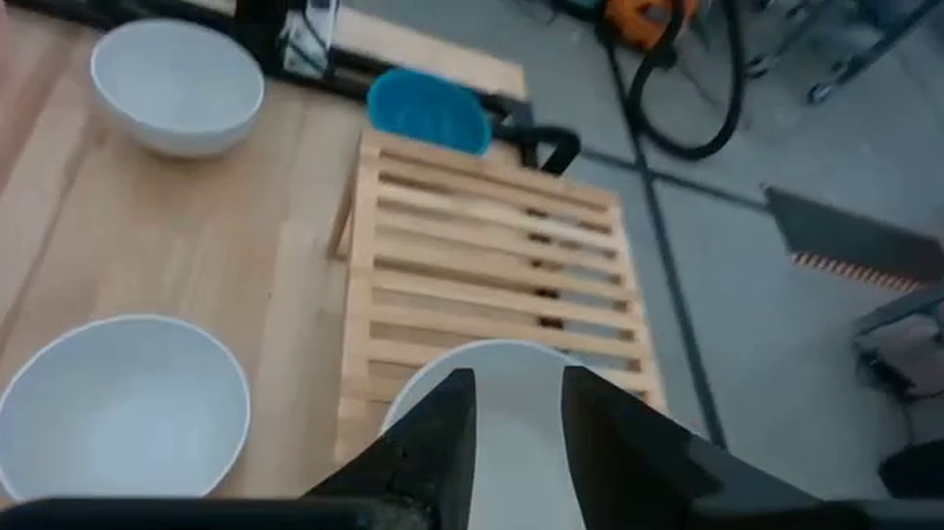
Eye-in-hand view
The grey bowl at (502, 416) lies at roughly 0.34 meters from the camera.
From the hand camera's perspective, the grey bowl at (502, 416) is offset from the gripper centerline by 0.14 meters down.
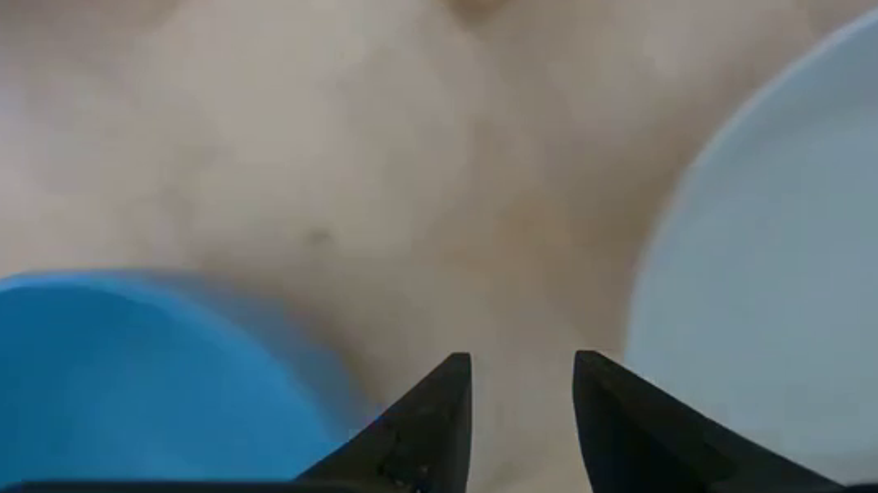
The blue bowl at (107, 393) lies at roughly 0.20 meters from the camera.
From the hand camera's perspective, the blue bowl at (107, 393) is offset from the gripper centerline by 0.06 meters down.
